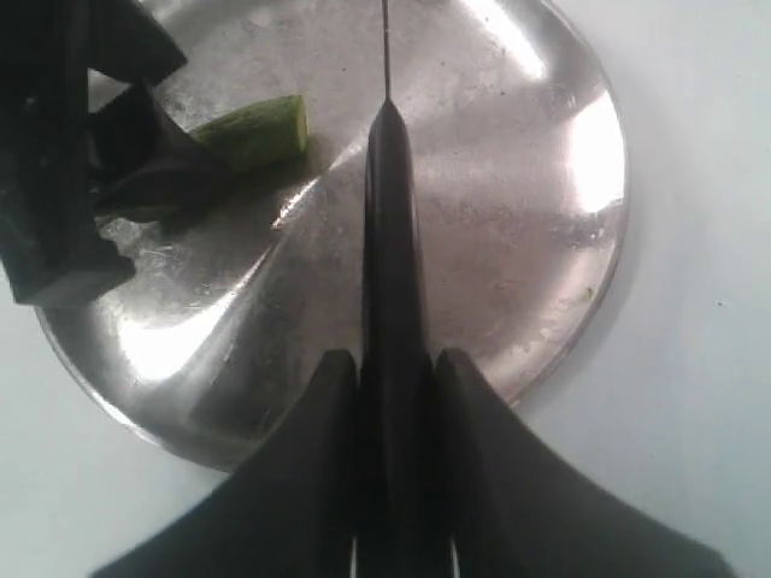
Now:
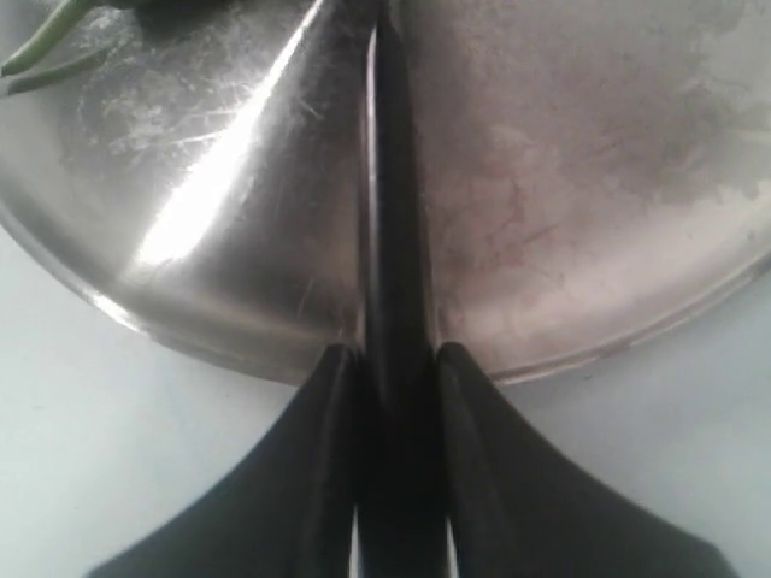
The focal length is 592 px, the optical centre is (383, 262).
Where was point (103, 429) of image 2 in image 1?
[127, 523]
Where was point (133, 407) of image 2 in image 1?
[147, 507]
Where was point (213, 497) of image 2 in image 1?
on the gripper
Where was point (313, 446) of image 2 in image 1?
on the gripper
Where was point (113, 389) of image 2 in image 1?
[135, 496]
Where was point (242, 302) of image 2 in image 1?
[222, 434]
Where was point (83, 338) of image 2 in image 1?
[117, 462]
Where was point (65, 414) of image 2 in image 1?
[103, 514]
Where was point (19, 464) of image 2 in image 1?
[70, 549]
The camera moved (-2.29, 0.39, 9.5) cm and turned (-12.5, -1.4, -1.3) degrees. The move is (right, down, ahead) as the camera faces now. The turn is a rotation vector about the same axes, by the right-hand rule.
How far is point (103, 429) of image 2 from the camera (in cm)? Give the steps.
Match in image 1: (127, 523)
Lens distortion: small
Corrected for the turn = (127, 523) rotated by (12.5, 1.4, 1.3) degrees = (156, 373)
Disparity in y = 373 - 429 = -56 px
Pixels from centre = 373 - 262 = 111 px
Depth = (focal length * move down - pixels from centre * move ahead) / disparity = (592 * 0.39 - 111 * 9.5) / (-56) = (230.88 - 1054.5) / (-56) = -823.62 / (-56) = 14.7 cm
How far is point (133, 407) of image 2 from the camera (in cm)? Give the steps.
Match in image 1: (147, 507)
Lens distortion: small
Corrected for the turn = (147, 507) rotated by (12.5, 1.4, 1.3) degrees = (174, 360)
Disparity in y = 360 - 407 = -47 px
Pixels from centre = 360 - 262 = 98 px
Depth = (focal length * move down - pixels from centre * move ahead) / disparity = (592 * 0.39 - 98 * 9.5) / (-47) = (230.88 - 931) / (-47) = -700.12 / (-47) = 14.9 cm
